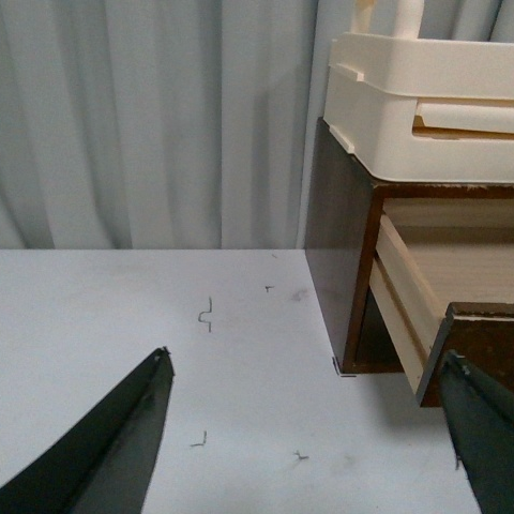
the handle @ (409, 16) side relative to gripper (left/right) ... right
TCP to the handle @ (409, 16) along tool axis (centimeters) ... 26.8
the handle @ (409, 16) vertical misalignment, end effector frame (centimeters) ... 7.1 up
